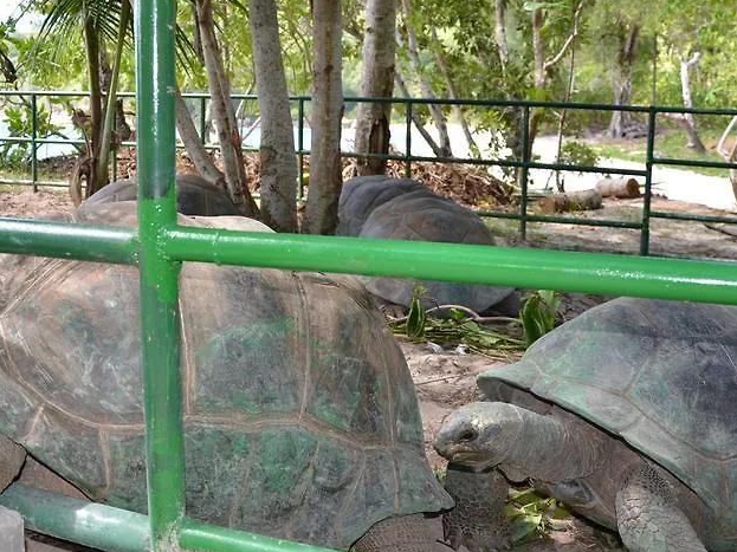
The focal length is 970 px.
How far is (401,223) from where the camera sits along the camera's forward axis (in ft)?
21.9

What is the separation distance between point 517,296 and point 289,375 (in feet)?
13.9

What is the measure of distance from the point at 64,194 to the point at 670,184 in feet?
49.0

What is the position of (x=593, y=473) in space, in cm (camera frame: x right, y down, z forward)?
(71, 63, 307)

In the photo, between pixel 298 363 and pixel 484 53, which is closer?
pixel 298 363

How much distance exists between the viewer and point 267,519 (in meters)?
2.33

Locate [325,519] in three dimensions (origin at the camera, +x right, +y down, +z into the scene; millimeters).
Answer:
(-107, 613, 2404)

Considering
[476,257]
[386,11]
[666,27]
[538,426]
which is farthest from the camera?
[666,27]

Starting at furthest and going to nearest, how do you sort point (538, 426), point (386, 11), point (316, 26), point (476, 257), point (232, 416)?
point (386, 11), point (316, 26), point (538, 426), point (232, 416), point (476, 257)

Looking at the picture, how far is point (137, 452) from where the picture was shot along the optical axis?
2.17 meters

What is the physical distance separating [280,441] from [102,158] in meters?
6.53

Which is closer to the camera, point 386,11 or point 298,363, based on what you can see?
point 298,363

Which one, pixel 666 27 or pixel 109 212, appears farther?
pixel 666 27

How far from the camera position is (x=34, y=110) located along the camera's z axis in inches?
433

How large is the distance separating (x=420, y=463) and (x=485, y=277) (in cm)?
142

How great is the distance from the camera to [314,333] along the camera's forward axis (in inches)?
98.6

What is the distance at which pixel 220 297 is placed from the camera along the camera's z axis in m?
2.41

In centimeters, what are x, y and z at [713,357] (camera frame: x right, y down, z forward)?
(107, 26, 306)

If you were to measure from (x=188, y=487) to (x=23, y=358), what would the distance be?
49cm

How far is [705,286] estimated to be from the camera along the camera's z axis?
126cm

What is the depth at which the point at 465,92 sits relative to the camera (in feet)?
55.4

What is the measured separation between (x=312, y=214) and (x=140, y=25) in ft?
18.0

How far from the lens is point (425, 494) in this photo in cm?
259
